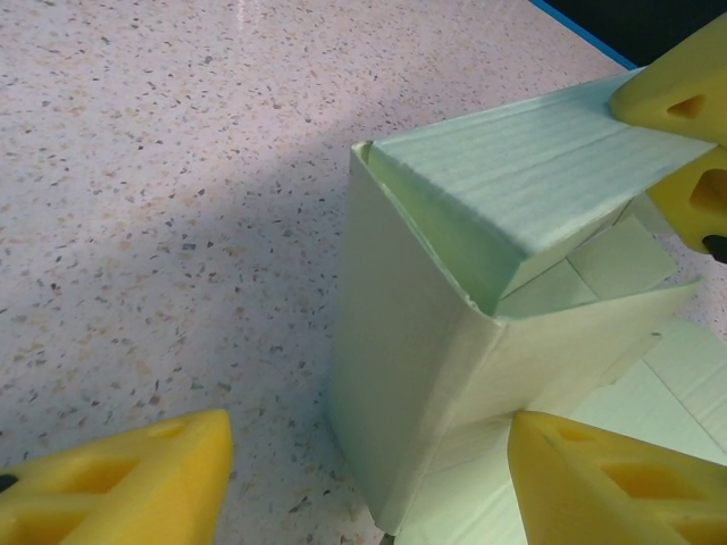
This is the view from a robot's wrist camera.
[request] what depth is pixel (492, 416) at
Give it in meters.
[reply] 0.091 m
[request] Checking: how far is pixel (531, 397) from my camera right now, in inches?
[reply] 3.8 in
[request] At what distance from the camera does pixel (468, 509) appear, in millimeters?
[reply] 144 mm
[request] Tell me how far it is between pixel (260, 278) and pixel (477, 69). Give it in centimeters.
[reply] 26.4 cm
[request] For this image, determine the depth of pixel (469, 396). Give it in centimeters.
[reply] 7.7 cm
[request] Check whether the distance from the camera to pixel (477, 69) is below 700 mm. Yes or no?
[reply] yes
